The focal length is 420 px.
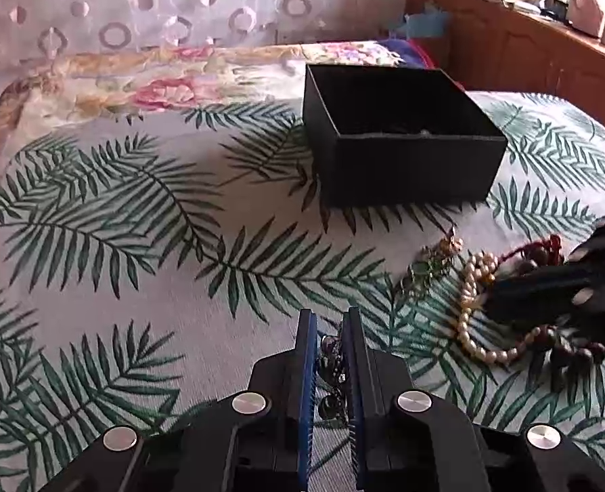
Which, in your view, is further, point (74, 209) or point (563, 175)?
point (563, 175)

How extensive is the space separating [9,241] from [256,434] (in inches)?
10.34

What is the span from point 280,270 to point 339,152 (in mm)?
80

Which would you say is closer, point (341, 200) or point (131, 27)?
point (341, 200)

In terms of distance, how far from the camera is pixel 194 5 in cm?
176.9

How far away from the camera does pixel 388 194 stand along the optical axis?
0.281 meters

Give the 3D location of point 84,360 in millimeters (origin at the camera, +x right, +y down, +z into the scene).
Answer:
(-113, 61, 189)

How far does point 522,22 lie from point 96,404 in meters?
1.845

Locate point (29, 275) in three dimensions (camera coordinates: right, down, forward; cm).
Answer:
(-17.5, 2.2, 22.5)

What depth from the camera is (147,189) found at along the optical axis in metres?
0.290

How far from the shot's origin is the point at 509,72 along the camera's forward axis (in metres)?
1.519

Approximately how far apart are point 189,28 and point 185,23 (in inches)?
1.49

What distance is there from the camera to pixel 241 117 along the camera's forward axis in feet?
1.231

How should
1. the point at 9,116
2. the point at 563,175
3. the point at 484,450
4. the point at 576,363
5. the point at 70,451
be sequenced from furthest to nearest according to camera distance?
1. the point at 9,116
2. the point at 563,175
3. the point at 576,363
4. the point at 70,451
5. the point at 484,450

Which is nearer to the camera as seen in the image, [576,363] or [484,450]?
[484,450]

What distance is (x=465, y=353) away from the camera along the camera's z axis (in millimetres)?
206

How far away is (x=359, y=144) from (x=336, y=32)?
6.986ft

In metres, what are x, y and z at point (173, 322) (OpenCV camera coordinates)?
(-0.069, 0.041, 0.213)

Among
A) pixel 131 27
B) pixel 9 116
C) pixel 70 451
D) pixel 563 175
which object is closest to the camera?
pixel 70 451

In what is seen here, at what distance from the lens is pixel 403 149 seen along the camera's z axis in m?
0.256

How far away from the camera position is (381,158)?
0.849ft

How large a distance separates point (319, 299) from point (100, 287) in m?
0.128

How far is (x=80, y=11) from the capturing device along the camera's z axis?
157.3cm
